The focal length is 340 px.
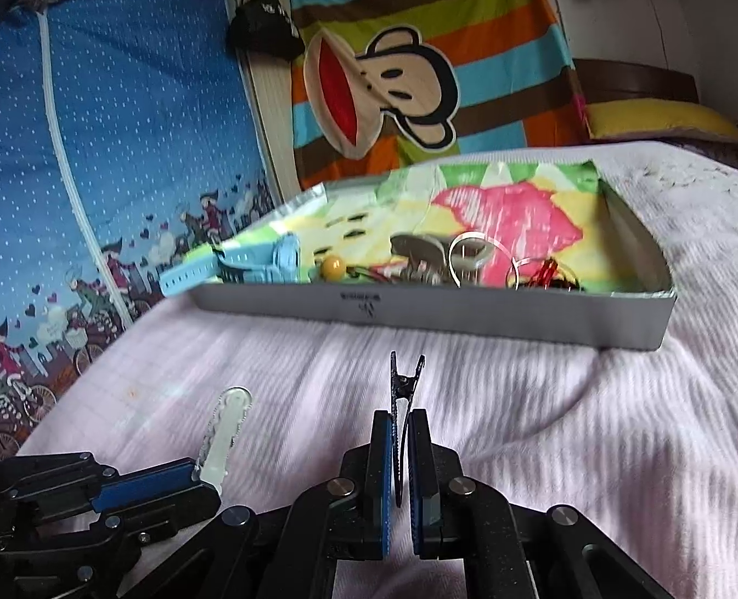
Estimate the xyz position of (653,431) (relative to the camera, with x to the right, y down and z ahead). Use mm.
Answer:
(104, 45, 83)

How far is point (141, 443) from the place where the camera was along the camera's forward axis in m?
0.146

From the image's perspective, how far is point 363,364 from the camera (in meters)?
0.173

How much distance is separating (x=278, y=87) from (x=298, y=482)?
5.146ft

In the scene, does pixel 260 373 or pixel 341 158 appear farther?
pixel 341 158

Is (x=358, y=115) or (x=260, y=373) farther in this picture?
(x=358, y=115)

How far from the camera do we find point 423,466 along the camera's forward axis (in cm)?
8.1

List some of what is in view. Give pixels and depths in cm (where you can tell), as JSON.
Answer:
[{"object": "black clip", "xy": [402, 398]}, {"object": "box", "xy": [446, 315], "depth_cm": 16.8}]

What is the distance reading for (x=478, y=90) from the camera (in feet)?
3.946

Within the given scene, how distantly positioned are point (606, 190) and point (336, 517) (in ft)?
1.116

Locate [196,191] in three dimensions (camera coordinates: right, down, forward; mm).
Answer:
(-532, -342, 906)

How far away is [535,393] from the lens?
12.7 cm

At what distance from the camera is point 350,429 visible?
0.472 feet

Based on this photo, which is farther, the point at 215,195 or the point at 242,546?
the point at 215,195

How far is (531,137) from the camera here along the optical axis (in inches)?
44.90

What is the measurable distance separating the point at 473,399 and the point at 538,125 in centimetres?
137.9

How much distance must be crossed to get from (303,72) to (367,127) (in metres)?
0.462

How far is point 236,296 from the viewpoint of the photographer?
233mm
